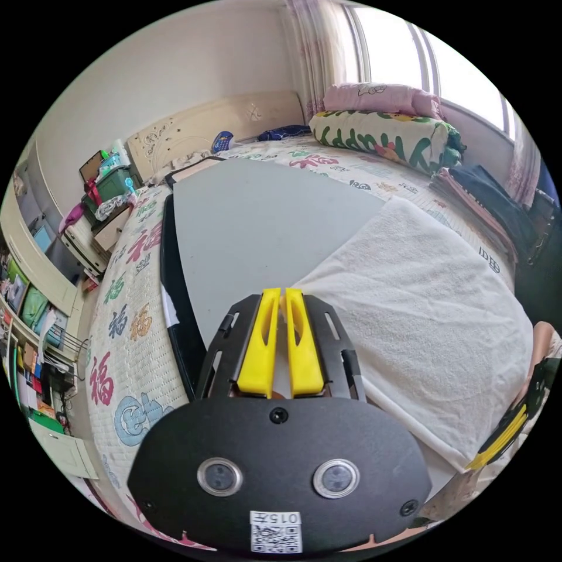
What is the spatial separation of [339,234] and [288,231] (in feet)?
0.384

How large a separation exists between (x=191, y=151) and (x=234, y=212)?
214.6 centimetres

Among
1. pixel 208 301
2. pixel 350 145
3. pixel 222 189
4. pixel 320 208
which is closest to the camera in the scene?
pixel 208 301

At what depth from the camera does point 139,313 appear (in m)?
0.317

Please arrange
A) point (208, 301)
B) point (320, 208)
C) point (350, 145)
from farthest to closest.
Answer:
point (350, 145)
point (320, 208)
point (208, 301)

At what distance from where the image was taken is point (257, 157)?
40.45 inches

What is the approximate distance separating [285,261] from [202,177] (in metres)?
1.073

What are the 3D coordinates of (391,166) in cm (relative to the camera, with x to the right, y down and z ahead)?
(65.9, -73.8, 71.1)

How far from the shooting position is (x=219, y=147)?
1618 mm

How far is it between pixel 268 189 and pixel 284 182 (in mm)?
85

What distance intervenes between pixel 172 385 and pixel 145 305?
0.745ft

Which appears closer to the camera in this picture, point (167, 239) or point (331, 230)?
point (331, 230)

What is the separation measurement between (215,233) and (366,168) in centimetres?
82.6

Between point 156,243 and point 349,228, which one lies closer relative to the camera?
point 349,228

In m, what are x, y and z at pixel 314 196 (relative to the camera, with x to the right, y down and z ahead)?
(0.094, -0.280, 0.463)

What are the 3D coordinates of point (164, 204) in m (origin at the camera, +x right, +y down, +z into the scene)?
(-0.719, -0.498, 0.755)

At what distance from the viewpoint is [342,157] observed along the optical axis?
0.820 metres

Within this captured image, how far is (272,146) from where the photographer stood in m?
1.278

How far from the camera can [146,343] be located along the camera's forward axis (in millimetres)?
268

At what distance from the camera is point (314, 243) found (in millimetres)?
332

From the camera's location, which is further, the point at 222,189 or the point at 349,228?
the point at 222,189

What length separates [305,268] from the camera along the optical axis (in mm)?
297

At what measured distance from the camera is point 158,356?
0.823 ft
